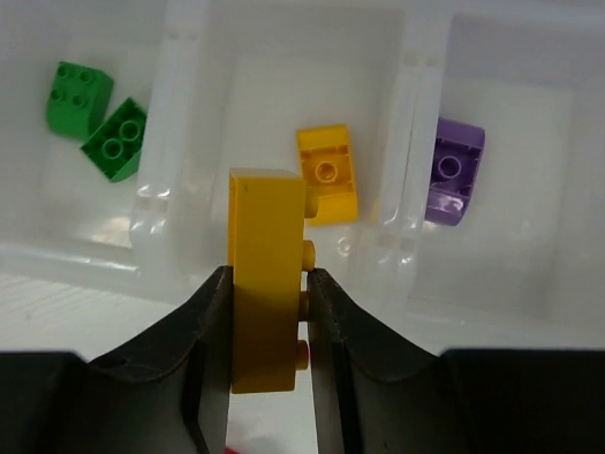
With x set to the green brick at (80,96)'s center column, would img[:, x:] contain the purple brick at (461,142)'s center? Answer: Yes.
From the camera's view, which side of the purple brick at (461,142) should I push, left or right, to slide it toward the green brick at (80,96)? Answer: Right.
